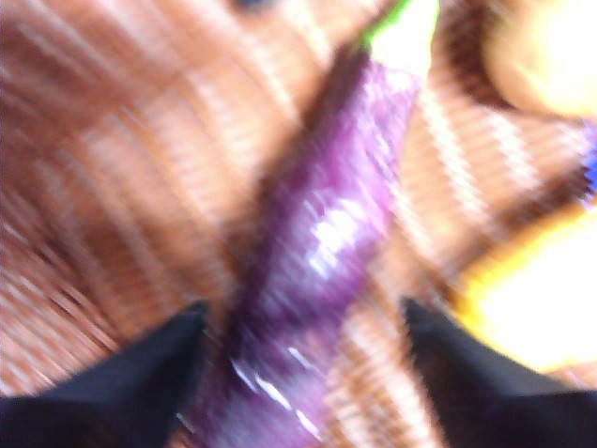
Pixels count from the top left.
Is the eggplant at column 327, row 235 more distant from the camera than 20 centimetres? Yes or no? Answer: no
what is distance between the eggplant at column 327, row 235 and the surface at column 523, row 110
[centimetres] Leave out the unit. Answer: 9.2
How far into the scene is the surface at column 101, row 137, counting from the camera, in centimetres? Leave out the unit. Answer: 16.4
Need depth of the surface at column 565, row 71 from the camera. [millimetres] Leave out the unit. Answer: 142
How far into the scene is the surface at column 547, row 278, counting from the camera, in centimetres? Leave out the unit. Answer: 16.1
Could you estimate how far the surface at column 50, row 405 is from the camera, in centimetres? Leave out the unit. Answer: 5.6
